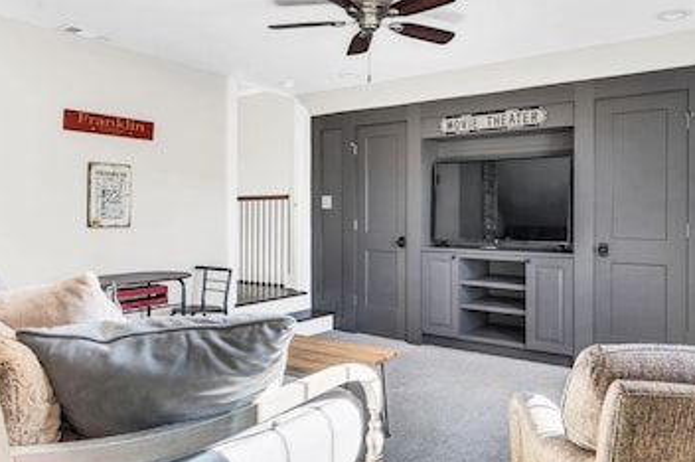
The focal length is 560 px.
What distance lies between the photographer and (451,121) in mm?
5024

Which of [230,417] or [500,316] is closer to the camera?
[230,417]

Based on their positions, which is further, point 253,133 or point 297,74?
point 253,133

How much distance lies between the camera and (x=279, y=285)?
22.1 ft

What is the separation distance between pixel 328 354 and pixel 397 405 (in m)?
0.81

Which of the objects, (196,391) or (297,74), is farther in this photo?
(297,74)

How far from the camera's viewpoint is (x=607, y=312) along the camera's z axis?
4114 mm

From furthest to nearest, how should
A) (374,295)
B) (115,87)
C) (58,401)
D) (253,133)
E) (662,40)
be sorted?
(253,133)
(374,295)
(115,87)
(662,40)
(58,401)

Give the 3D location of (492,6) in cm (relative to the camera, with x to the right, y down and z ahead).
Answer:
(95, -144, 348)

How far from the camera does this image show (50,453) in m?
1.10

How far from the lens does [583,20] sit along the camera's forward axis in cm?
363

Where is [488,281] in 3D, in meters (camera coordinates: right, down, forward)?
(1.29, 0.45, 4.91)

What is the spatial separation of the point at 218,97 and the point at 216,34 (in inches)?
47.8

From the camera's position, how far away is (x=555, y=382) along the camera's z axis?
3925 millimetres

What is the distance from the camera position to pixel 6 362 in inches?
44.5

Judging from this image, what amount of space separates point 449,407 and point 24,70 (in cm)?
370

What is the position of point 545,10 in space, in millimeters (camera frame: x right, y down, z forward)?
(1309, -1442, 3498)

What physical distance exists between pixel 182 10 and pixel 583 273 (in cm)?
346

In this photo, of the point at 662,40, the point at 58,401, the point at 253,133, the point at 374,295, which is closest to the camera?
the point at 58,401

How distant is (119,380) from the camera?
1.23 m

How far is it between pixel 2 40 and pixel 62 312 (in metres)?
3.41

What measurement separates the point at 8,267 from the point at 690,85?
16.2 feet

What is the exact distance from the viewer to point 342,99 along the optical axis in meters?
5.83
